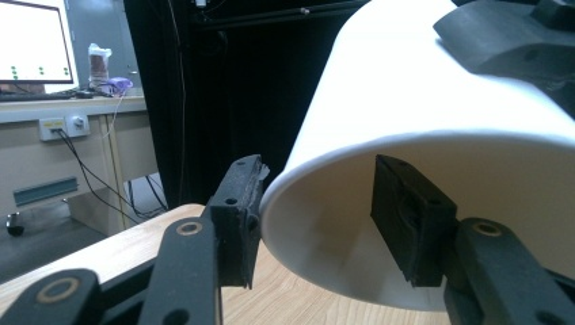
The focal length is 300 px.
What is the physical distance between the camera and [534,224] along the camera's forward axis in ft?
0.30

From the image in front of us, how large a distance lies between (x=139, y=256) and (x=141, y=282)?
14.56 inches

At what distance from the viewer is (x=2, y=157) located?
106.6 cm

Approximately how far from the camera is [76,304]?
0.05 metres

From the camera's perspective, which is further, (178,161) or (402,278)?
(178,161)

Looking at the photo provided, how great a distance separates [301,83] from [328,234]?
1.04 meters

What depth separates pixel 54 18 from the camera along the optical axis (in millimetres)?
1371

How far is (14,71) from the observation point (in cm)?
128.8

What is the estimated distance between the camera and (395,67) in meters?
0.08

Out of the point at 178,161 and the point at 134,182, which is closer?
the point at 178,161

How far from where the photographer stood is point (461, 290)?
0.07 metres

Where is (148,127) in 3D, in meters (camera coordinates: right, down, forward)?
(-0.714, -0.178, 1.501)

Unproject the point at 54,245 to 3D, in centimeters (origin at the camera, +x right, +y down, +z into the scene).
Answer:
(-118.1, 42.2, 147.8)

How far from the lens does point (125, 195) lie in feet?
4.91

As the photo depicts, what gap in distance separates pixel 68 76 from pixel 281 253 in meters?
1.79

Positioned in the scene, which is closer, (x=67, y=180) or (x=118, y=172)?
(x=67, y=180)

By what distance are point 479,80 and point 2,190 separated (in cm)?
151.3

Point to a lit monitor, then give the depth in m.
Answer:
(34, 44), 1.326 m
